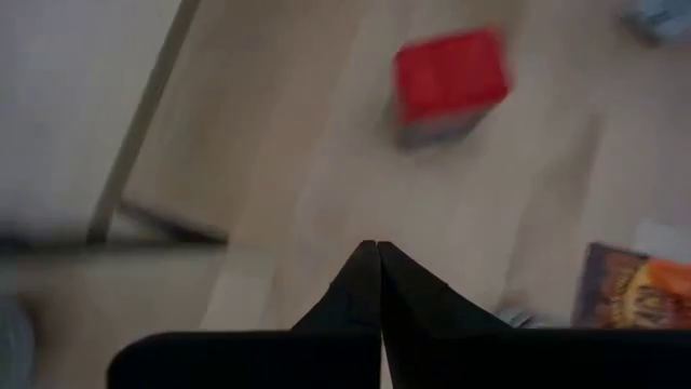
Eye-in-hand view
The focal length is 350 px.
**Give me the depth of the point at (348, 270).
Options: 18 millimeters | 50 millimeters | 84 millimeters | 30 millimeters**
84 millimeters

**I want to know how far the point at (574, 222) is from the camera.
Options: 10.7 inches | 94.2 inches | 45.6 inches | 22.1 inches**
10.7 inches

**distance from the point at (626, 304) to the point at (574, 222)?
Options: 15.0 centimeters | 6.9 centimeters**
6.9 centimeters

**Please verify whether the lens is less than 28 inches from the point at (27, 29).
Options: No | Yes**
Yes

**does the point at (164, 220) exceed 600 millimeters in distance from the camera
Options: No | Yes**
No

